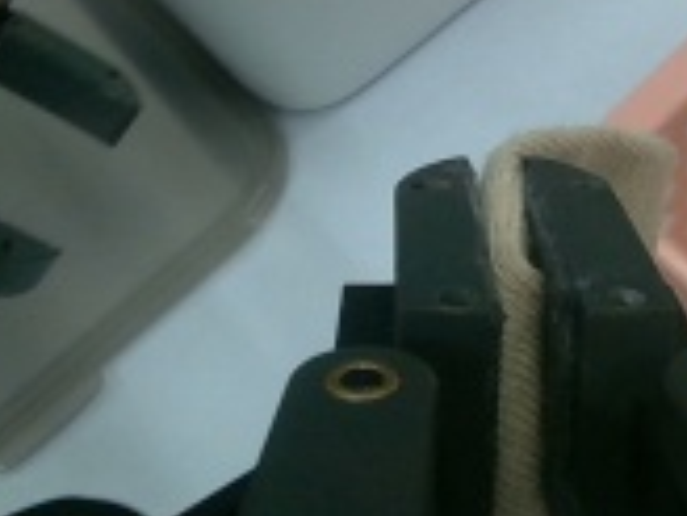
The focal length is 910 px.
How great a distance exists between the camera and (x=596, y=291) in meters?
0.079

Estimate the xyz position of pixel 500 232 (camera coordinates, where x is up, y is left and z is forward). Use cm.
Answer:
(0.3, -1.7, 9.8)

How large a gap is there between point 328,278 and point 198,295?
1.72 inches

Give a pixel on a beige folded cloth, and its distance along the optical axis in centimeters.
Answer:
(517, 421), 8.9 centimeters

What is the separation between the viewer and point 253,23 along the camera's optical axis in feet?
0.879

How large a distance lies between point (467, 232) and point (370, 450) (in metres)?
0.032

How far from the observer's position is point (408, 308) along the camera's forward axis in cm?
8.0

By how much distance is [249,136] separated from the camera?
31.9 cm

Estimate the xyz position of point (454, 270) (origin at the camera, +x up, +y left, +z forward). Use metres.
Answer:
(-0.001, -0.011, 0.085)

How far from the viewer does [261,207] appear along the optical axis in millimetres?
305

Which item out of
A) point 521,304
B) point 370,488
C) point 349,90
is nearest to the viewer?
point 370,488

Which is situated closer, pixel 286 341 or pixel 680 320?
pixel 680 320

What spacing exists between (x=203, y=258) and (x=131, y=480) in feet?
0.232

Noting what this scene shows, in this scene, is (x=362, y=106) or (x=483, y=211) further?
(x=362, y=106)

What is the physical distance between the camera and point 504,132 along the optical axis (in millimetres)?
296

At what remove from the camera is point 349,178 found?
1.001ft

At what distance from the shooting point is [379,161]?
0.304m

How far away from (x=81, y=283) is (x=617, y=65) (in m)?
0.193
